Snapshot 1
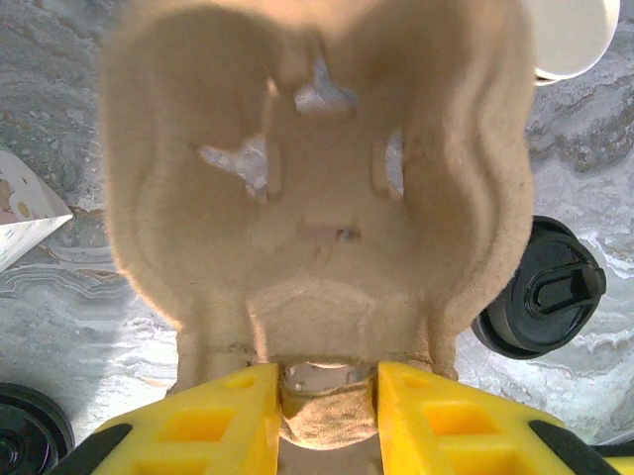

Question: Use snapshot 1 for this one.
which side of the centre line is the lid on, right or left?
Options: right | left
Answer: right

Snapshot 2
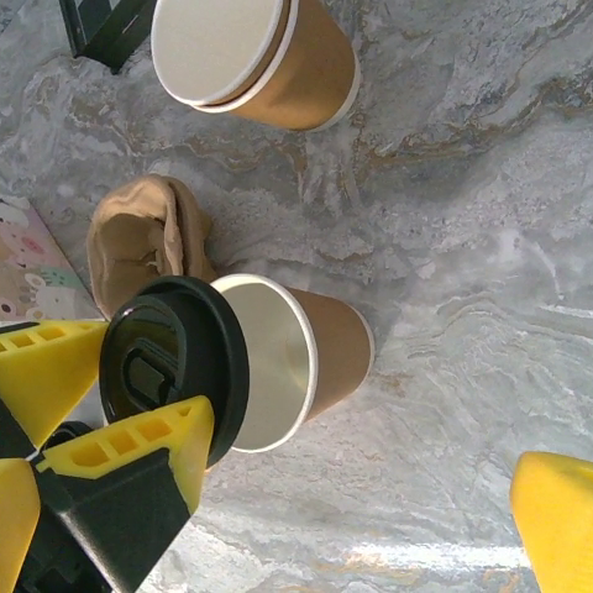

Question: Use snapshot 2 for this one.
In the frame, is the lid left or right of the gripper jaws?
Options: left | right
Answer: left

